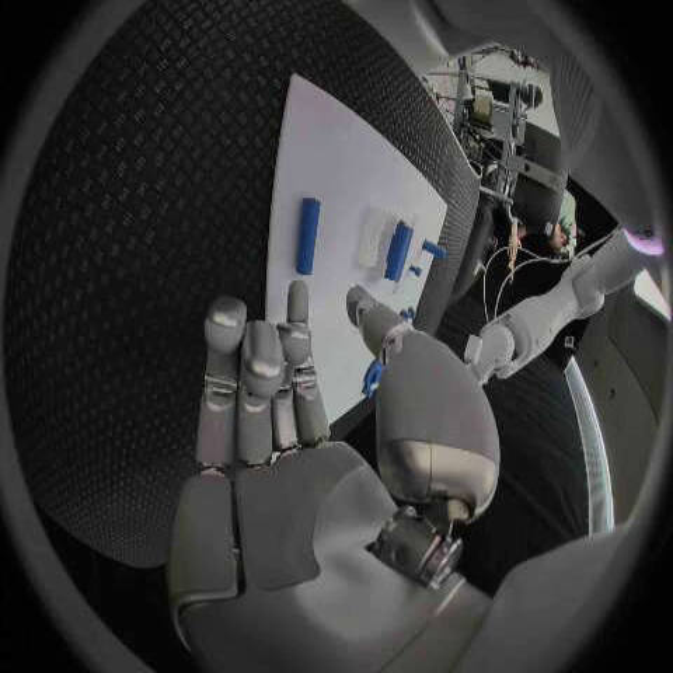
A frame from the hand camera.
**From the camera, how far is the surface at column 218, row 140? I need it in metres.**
0.082 metres

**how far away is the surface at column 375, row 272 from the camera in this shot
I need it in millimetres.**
247 millimetres

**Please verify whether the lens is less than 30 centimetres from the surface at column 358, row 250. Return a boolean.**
true

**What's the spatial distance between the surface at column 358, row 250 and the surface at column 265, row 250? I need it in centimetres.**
10.7 centimetres

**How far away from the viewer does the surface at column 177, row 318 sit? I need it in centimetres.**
11.2 centimetres

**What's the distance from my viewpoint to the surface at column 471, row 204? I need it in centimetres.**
46.8 centimetres

